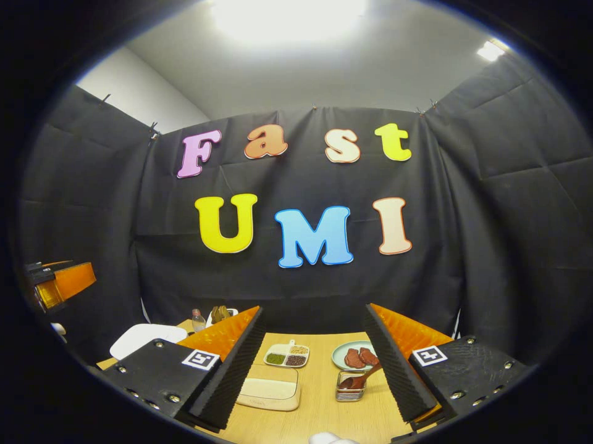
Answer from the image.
How far would I have to move to get from the spot at pixel (x=322, y=76) to the spot at pixel (x=374, y=226) in a straight line?
[a] 2026 mm
[b] 8178 mm
[c] 4070 mm
[a] 2026 mm
How far would I have to move to get from the spot at pixel (x=198, y=246) to the spot at pixel (x=432, y=232) in a straight line?
[a] 1179 mm
[b] 605 mm
[c] 2298 mm
[d] 4480 mm
[a] 1179 mm
How far would I have to move to get from the spot at pixel (x=217, y=208) to the spot at pixel (x=361, y=84) in a straight line?
[a] 1020 mm
[b] 2188 mm
[b] 2188 mm
